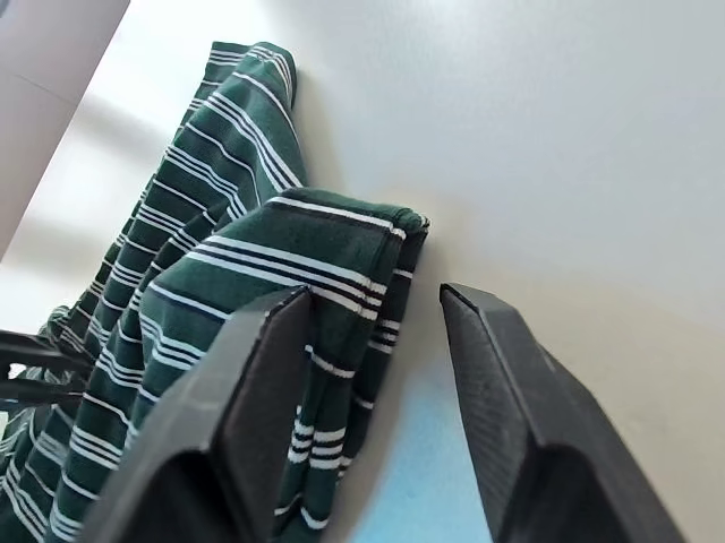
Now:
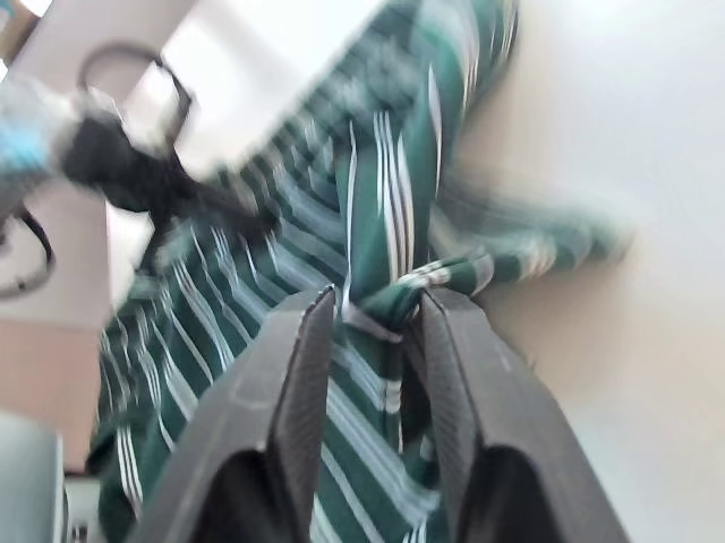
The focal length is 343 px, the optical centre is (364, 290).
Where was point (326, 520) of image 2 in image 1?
out of view
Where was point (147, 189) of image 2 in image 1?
out of view
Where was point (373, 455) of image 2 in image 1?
out of view
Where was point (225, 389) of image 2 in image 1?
on the gripper
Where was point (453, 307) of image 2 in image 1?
on the gripper
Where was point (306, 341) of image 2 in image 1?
on the gripper
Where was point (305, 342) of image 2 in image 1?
on the gripper
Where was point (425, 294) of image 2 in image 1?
on the gripper
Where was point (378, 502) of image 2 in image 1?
out of view
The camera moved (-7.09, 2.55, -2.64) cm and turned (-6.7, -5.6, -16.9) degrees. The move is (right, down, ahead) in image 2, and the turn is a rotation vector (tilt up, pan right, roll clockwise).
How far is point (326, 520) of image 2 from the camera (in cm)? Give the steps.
In image 1: out of view, so can't triangulate
Depth ~ 14.2 cm
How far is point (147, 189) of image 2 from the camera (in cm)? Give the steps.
In image 1: out of view, so can't triangulate
Depth ~ 22.6 cm
